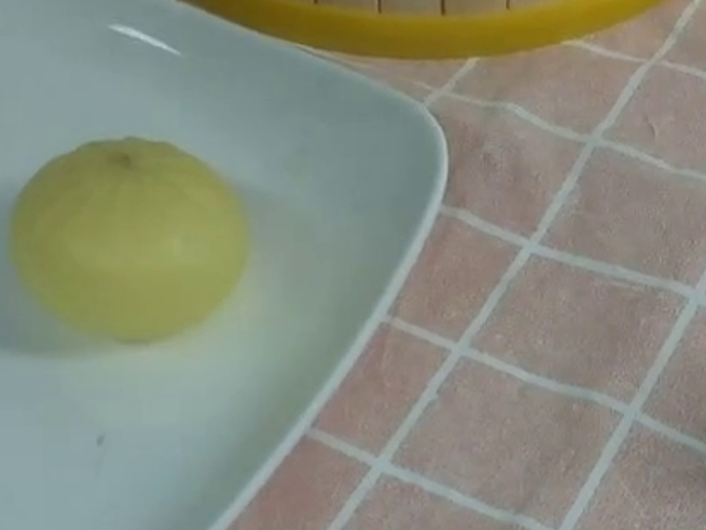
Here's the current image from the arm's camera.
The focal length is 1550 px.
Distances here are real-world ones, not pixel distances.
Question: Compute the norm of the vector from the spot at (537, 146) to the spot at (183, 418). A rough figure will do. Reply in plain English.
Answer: Measured in 3D, the distance from the spot at (537, 146) to the spot at (183, 418) is 13 cm.

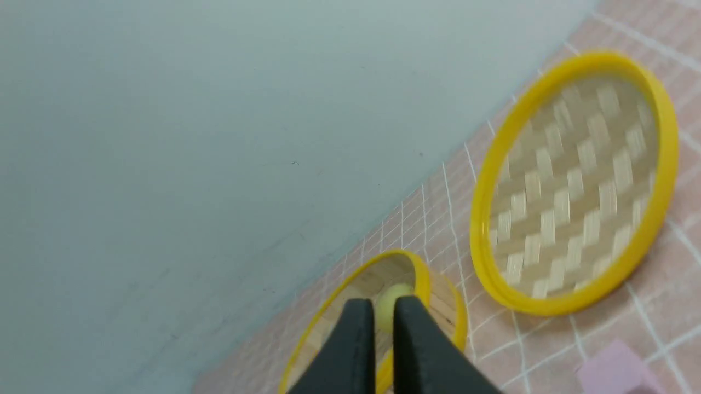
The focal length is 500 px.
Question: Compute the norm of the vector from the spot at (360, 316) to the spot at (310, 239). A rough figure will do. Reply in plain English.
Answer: Measured in 3D, the distance from the spot at (360, 316) to the spot at (310, 239) is 77 cm.

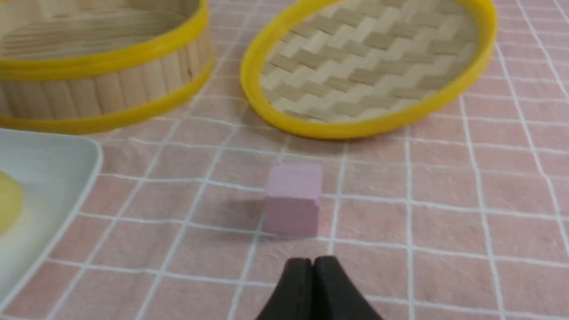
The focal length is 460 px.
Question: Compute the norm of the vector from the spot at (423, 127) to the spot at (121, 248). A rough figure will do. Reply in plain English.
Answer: Measured in 3D, the distance from the spot at (423, 127) to the spot at (121, 248) is 25 cm.

